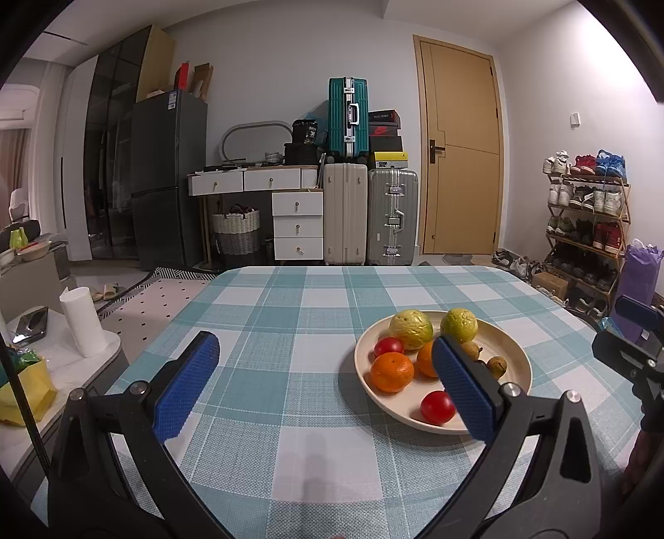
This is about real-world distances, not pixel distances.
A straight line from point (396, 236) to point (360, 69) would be 1.8 m long.
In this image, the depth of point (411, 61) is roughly 2.0 m.
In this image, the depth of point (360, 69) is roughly 2.0 m.
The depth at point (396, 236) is 2.1 m.
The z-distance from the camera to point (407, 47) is 1.9 m.
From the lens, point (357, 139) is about 2.0 m away.
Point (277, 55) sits 2.0 m from the camera.
